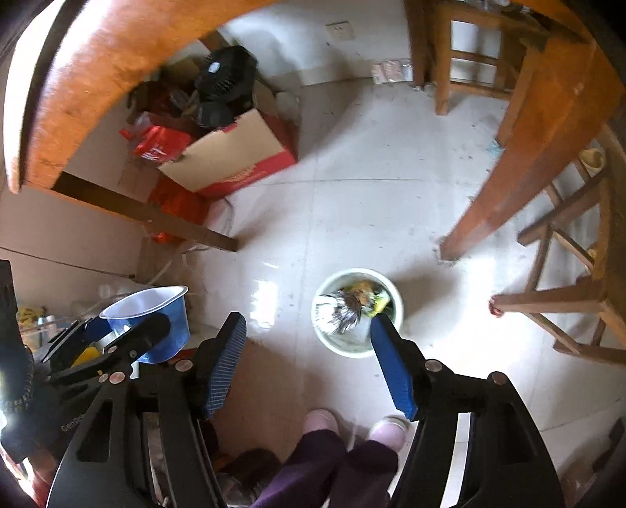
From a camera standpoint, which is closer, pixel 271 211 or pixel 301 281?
pixel 301 281

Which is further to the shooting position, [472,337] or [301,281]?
[301,281]

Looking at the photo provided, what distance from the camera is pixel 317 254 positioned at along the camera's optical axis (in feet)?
2.302

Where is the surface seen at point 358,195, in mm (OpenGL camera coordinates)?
(154, 188, -687)

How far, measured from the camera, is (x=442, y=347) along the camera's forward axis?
0.533 metres

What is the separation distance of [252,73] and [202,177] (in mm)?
374

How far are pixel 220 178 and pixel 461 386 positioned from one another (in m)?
0.832

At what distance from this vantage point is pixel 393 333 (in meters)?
0.097

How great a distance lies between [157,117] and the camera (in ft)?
1.594

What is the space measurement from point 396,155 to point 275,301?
58.8 cm

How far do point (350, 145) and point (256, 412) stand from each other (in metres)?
0.950

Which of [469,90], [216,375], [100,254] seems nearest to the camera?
[216,375]

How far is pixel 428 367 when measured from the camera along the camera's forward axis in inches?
2.90

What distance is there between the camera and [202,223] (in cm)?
87.1

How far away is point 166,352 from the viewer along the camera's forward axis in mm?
146

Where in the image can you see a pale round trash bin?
(358, 313)

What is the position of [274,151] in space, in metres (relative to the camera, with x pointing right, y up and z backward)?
(-0.101, 0.328, -0.683)

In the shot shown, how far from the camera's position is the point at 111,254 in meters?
0.740
